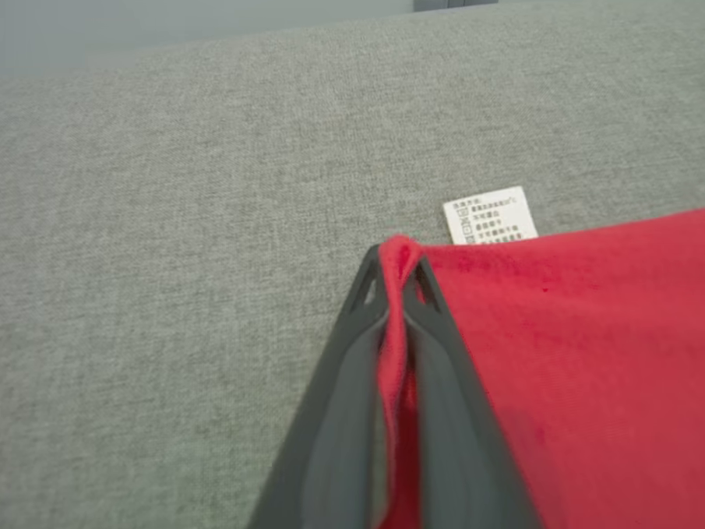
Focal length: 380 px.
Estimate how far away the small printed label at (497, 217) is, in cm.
11.8
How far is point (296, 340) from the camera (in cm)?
10.3
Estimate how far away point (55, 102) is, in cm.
16.7
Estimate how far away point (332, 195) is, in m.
0.127
